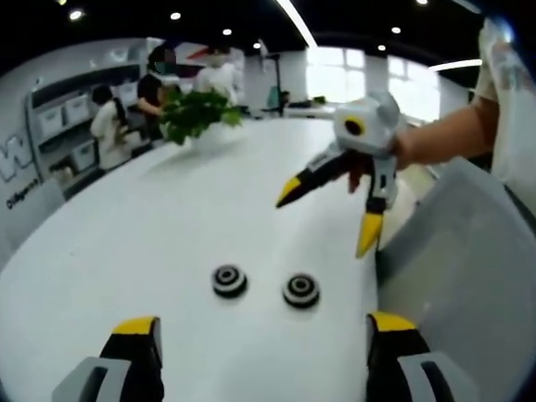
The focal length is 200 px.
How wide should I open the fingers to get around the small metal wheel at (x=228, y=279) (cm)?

My estimate is 4.3 cm.

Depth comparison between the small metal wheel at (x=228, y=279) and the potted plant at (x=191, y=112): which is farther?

The potted plant.

